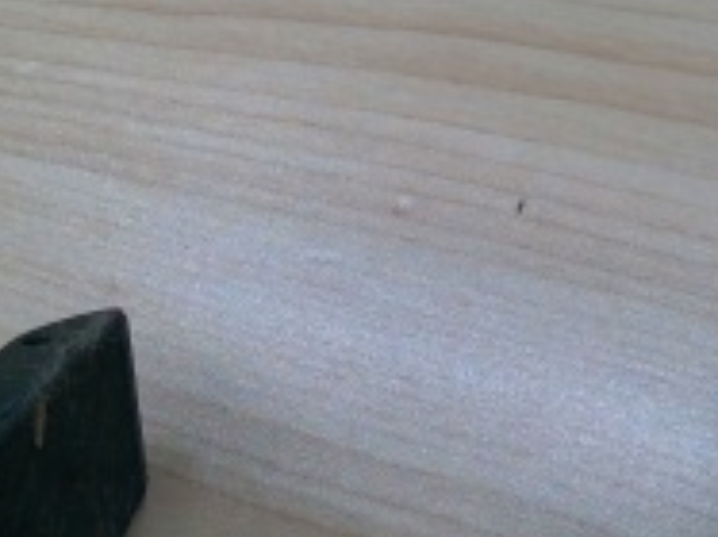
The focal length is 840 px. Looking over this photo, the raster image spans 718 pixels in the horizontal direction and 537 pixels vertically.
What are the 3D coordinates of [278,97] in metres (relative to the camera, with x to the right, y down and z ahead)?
(-0.012, -0.026, 0.129)

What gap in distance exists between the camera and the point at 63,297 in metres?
0.114

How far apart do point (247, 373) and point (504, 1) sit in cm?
7.5

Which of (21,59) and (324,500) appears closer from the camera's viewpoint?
(324,500)

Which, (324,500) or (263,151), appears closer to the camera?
(324,500)

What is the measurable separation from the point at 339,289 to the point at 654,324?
0.042m

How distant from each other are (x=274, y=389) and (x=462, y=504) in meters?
0.027

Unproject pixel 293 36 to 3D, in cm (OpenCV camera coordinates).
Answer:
(-1.0, -3.7, 13.6)

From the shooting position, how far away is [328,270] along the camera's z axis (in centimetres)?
11.3

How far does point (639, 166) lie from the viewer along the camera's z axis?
0.119 metres

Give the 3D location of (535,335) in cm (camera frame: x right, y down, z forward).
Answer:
(2.3, 0.9, 10.7)

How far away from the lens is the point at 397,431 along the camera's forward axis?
0.101 m

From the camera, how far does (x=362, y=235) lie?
11.6 cm

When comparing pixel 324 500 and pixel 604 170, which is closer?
pixel 324 500

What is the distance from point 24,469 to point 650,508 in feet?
0.222

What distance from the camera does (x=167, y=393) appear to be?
106mm

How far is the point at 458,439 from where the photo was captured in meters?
0.100

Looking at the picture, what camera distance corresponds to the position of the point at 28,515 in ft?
0.216

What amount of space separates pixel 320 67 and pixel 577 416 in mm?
67

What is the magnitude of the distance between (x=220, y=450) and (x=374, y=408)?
1.9cm

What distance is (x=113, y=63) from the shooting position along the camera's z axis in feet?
0.444
